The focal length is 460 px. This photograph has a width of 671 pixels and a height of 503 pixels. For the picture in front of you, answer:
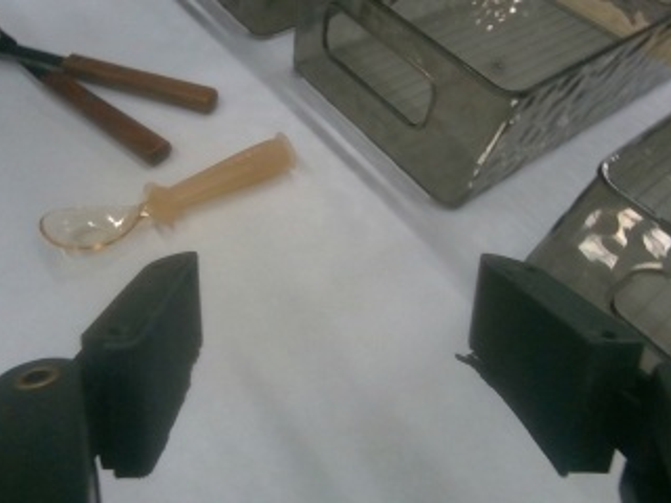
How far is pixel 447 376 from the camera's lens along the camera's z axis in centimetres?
20.1

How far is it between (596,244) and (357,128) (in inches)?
5.84

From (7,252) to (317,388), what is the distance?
0.516ft

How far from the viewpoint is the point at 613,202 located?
6.64 inches

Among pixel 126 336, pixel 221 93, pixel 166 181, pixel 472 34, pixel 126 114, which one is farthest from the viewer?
pixel 472 34

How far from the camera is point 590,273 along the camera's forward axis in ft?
0.627

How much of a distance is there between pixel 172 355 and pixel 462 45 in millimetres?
338

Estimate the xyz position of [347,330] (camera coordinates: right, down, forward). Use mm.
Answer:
(5, 35, 205)

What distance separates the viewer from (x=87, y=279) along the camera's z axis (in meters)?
0.199

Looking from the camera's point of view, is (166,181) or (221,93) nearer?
(166,181)

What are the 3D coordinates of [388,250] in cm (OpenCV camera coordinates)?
(2.6, -0.1, 23.3)

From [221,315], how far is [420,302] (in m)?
0.093

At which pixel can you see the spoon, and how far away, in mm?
[175,193], 222 mm

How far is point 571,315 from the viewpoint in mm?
77

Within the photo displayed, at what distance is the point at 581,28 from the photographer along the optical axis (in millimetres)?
381

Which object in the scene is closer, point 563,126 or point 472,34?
point 563,126

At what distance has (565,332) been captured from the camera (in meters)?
0.075

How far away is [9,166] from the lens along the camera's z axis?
22.7 cm
